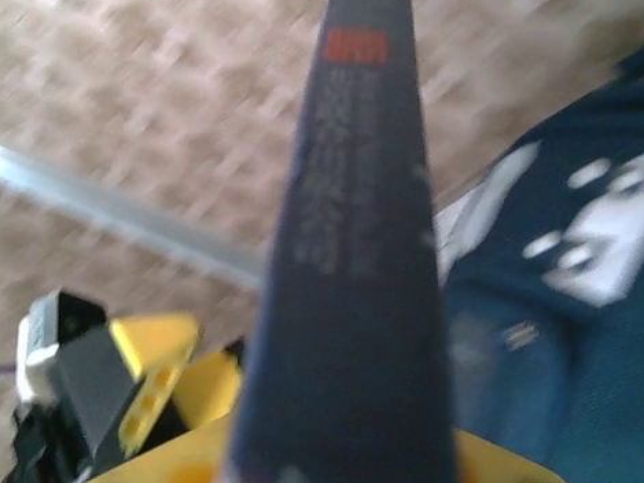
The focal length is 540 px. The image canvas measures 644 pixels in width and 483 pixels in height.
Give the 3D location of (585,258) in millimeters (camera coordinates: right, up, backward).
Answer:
(164, -11, -336)

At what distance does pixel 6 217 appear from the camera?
789mm

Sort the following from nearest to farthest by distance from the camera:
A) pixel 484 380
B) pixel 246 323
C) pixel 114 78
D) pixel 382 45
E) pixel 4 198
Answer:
1. pixel 382 45
2. pixel 484 380
3. pixel 114 78
4. pixel 4 198
5. pixel 246 323

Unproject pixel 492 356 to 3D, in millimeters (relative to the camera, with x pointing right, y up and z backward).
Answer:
(116, -78, -371)

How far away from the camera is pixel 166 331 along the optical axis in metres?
0.254

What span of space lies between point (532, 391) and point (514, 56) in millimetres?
358

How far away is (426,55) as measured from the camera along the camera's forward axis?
55.5cm

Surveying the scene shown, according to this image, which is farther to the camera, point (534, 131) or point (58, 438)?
point (534, 131)

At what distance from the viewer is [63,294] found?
31.4 centimetres

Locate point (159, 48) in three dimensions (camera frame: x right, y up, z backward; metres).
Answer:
(-0.186, 0.222, -0.602)

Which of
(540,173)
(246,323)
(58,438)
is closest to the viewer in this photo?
(58,438)

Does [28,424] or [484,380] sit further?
[484,380]

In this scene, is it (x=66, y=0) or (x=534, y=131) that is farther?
(x=66, y=0)

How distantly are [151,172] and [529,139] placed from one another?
21.65 inches

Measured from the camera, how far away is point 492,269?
1.353 ft

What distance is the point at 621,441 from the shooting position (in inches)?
10.31

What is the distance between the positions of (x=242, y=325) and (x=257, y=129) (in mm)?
374

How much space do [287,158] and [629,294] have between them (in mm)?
503

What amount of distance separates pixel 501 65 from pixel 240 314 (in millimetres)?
586

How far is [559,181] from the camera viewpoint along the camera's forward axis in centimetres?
39.9

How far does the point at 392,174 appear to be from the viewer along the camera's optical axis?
0.065 meters

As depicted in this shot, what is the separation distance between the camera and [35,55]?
637 millimetres

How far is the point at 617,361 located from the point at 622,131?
0.183 m
